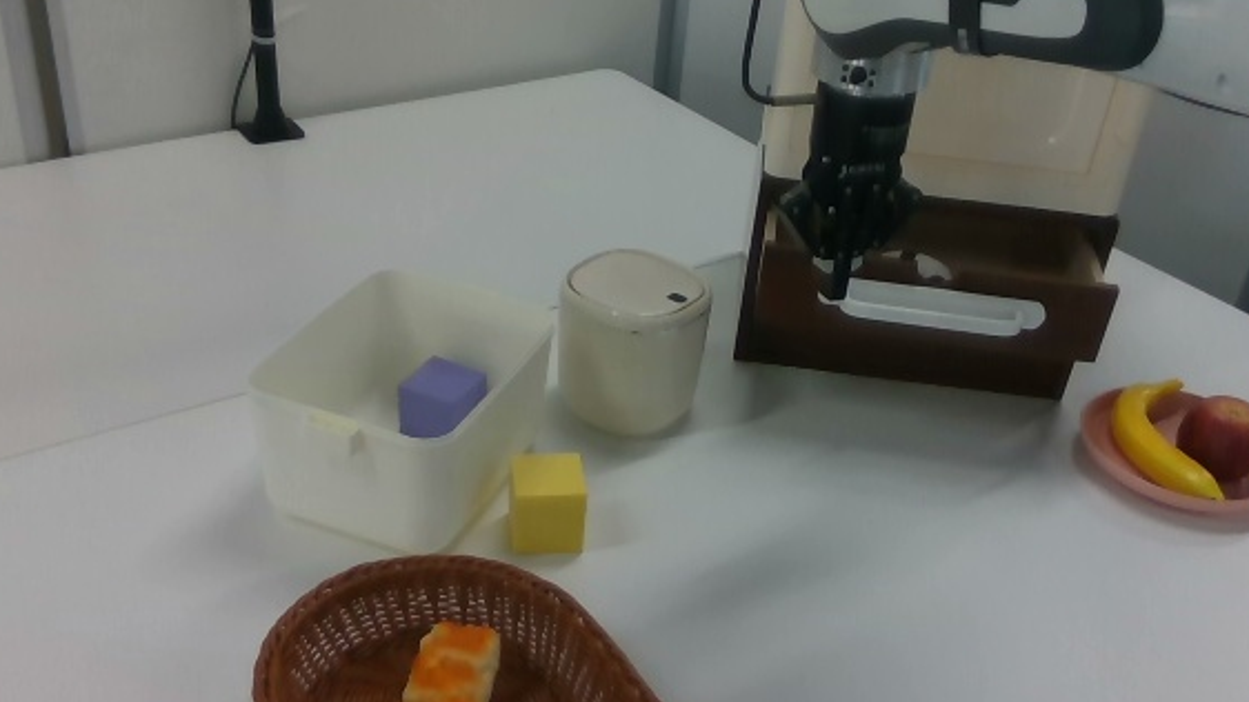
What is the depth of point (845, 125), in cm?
99.9
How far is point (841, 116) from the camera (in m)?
0.999
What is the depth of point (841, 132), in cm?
100.3
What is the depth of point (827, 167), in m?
1.026
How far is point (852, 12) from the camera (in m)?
0.830
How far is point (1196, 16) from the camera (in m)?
0.692
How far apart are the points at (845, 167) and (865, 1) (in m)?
0.223
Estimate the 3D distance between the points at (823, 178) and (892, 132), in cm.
6.3
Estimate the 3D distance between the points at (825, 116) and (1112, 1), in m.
0.324
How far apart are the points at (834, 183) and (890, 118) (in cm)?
6.8
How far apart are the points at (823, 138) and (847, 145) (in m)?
0.022
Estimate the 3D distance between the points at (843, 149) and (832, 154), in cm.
1.0
